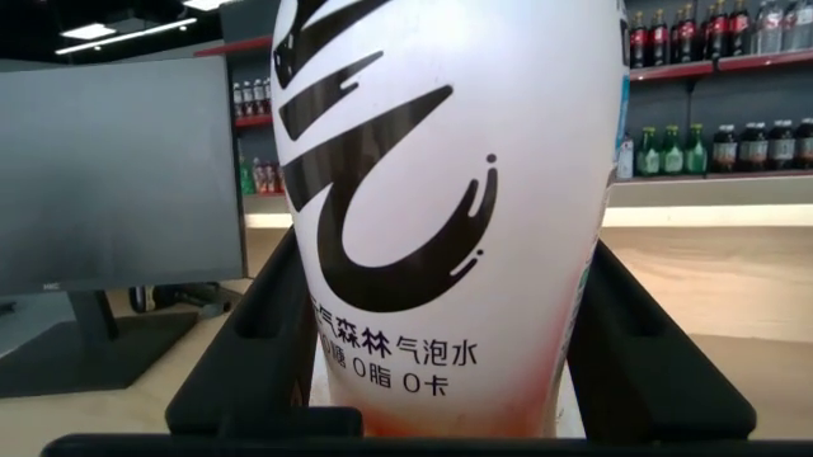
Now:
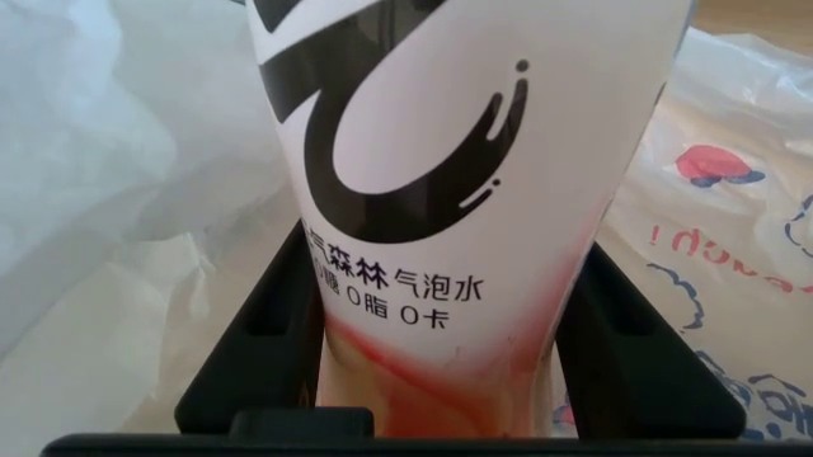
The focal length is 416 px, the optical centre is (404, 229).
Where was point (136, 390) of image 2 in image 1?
out of view
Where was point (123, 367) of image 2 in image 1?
out of view
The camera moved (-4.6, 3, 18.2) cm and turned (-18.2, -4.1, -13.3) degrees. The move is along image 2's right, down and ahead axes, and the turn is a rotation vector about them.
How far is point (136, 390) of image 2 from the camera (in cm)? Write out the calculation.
Same point in image 1: out of view, so can't triangulate
Depth ≈ 17.0 cm
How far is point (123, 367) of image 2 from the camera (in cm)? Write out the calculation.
Same point in image 1: out of view, so can't triangulate
Depth ≈ 17.5 cm
